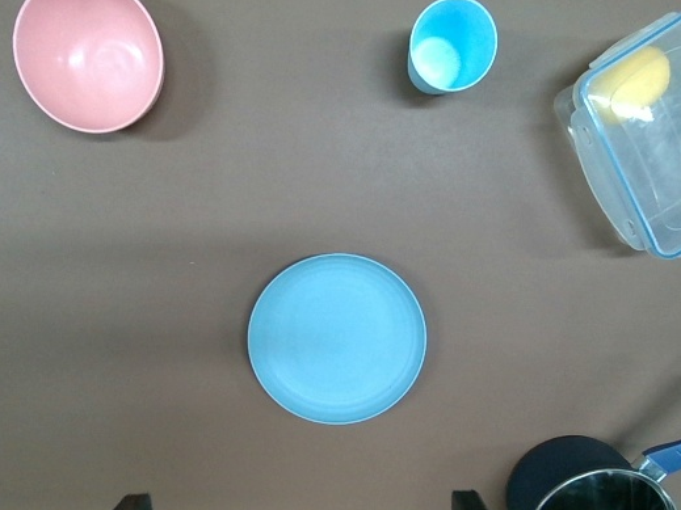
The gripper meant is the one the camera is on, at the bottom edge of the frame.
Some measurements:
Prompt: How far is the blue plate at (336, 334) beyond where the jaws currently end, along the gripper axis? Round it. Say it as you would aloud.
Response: Seventeen inches.

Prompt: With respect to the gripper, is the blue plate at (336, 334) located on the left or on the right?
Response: Right.

